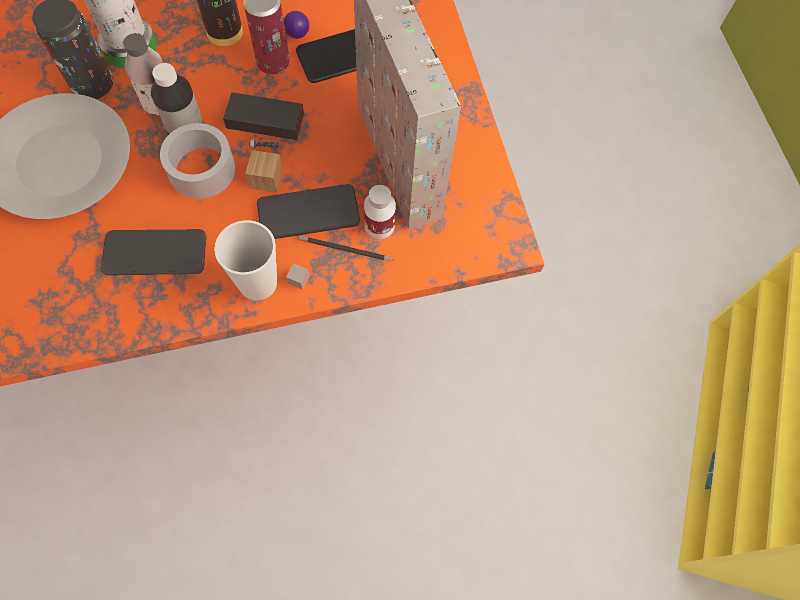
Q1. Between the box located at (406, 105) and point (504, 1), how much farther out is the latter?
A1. 1.38 meters

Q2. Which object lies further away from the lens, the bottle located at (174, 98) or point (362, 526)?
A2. point (362, 526)

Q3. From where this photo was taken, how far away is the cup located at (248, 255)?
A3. 1.04 meters

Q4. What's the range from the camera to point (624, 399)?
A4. 1.80 meters

